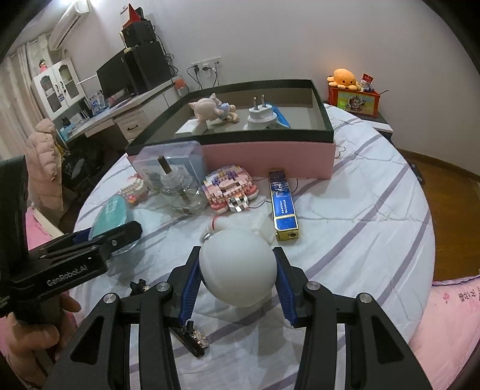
The true width of the pink brick model seen at x=229, y=187 is 4.8 centimeters.
The camera sees the orange plush seen at x=344, y=79 at a depth of 73.6 centimeters.
The distance separating the box seen at x=357, y=102 and the orange plush seen at x=344, y=79 is roughly 16.2 centimeters.
